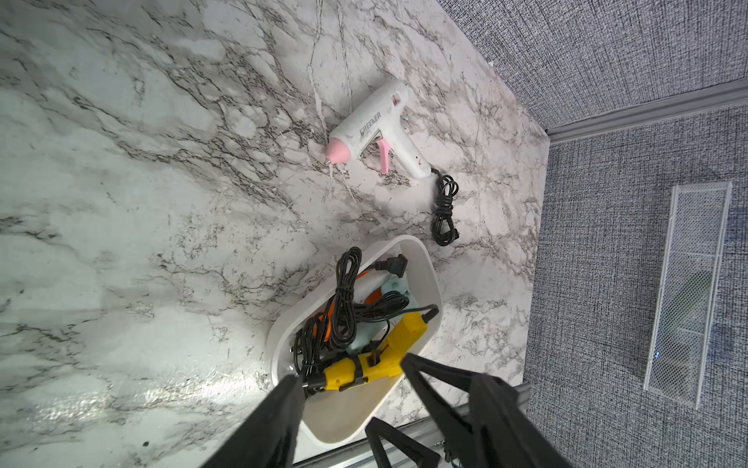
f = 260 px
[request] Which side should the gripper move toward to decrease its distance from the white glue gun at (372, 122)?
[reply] left
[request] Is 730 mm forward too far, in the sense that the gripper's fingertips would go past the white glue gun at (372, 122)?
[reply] yes
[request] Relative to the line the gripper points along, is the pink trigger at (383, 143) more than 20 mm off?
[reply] yes
